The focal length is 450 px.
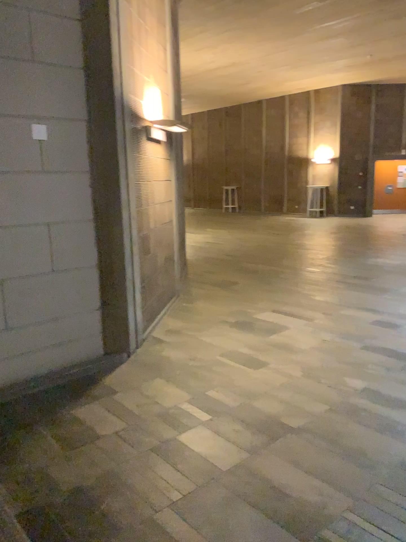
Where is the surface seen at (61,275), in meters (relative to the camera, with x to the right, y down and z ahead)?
(-1.17, 0.08, 3.74)

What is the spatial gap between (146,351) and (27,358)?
41.4 inches

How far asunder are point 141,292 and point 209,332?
0.81 meters

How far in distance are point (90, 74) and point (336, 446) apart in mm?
3258

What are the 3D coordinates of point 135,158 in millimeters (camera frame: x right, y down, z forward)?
(-638, -1013, 4289)

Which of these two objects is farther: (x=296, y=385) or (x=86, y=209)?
(x=86, y=209)

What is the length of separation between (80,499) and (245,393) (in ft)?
4.71

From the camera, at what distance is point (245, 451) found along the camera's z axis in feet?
8.65

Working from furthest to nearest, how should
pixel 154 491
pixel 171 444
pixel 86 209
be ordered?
pixel 86 209 > pixel 171 444 > pixel 154 491

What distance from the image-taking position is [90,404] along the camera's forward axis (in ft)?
10.5

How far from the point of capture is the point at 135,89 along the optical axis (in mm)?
4566

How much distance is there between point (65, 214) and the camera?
3693 mm

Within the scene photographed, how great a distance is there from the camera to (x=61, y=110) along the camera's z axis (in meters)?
3.54

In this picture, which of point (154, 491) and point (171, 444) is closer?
point (154, 491)

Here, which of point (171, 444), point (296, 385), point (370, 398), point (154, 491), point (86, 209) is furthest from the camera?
point (86, 209)

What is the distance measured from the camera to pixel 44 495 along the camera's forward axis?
2.31 metres

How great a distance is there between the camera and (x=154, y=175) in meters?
4.75

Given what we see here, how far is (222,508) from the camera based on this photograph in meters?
2.17

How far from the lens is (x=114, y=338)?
4.05 meters

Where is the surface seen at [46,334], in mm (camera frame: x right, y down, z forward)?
(-1285, 573, 3711)

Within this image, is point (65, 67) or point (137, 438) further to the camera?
point (65, 67)

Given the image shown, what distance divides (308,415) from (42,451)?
5.58 ft

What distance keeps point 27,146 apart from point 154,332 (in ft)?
7.22
